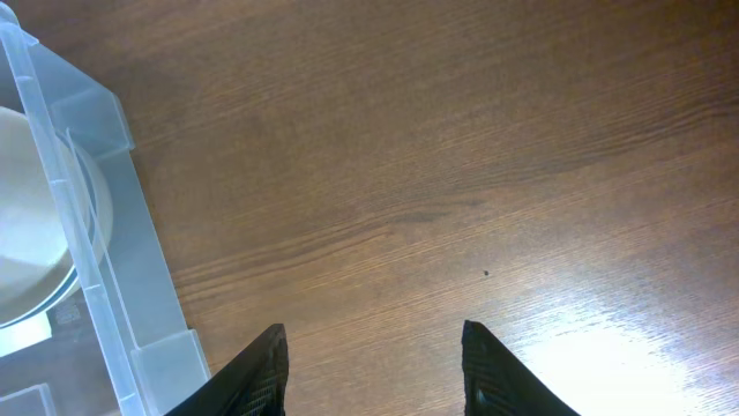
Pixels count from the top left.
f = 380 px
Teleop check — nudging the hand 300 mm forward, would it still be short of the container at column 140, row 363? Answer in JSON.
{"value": false}
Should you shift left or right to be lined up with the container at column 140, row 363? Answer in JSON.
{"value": "left"}
